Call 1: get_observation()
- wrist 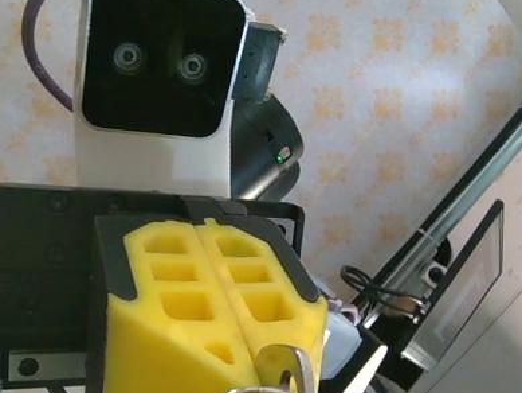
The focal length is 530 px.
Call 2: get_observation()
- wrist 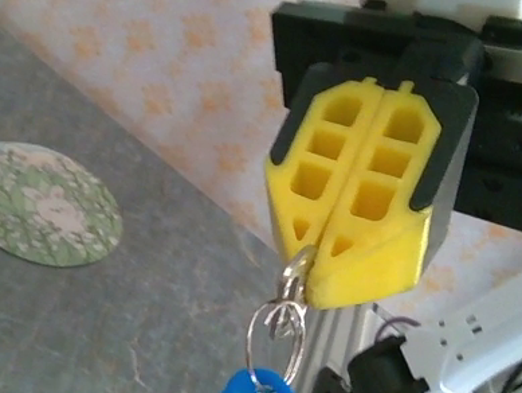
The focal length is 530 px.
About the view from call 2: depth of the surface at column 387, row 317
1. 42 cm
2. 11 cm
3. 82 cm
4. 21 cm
3
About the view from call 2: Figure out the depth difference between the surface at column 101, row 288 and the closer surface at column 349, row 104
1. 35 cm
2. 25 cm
1
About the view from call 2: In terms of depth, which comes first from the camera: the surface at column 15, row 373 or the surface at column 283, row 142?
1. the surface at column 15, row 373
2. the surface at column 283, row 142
2
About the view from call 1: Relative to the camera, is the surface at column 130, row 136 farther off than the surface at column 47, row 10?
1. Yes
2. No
2
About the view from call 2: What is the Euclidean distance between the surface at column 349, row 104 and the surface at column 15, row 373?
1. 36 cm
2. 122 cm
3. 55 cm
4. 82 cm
1
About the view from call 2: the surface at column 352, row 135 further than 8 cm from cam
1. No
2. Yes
2
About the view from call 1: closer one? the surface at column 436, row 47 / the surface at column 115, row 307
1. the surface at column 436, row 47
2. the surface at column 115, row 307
2
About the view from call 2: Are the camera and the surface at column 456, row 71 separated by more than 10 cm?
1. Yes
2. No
1
